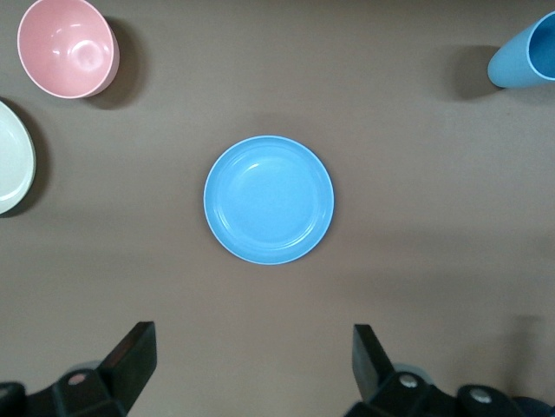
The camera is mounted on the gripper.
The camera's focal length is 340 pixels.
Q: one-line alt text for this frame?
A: Black gripper fingers facing a blue plate on a grey-beige surface, with a pink bowl, a pale plate and a blue cup near the edges.
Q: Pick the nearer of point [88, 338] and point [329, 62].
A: Point [329, 62]
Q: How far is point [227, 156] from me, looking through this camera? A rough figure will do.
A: 51 cm
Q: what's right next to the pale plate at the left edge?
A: the pink bowl
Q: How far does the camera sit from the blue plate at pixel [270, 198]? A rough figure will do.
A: 53 cm
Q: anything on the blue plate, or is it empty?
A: empty
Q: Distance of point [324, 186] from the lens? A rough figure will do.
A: 51 cm
